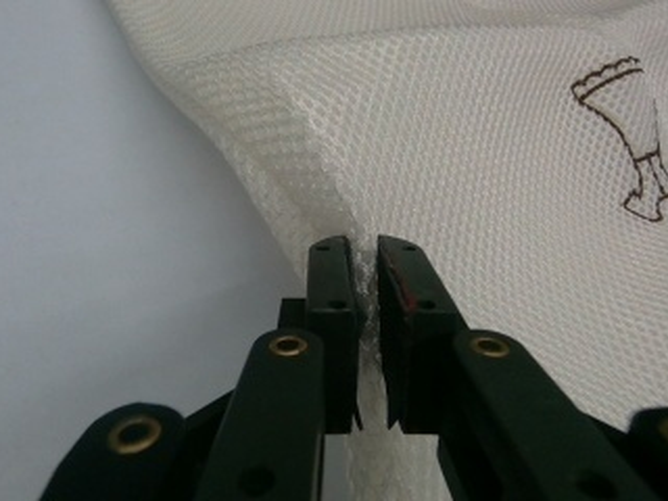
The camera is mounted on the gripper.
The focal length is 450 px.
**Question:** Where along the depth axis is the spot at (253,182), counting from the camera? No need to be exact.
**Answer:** approximately 14 cm

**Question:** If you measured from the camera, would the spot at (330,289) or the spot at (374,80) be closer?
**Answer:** the spot at (330,289)

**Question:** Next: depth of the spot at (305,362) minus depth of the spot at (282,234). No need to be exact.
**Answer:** approximately -7 cm

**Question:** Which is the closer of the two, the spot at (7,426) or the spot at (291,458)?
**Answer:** the spot at (291,458)

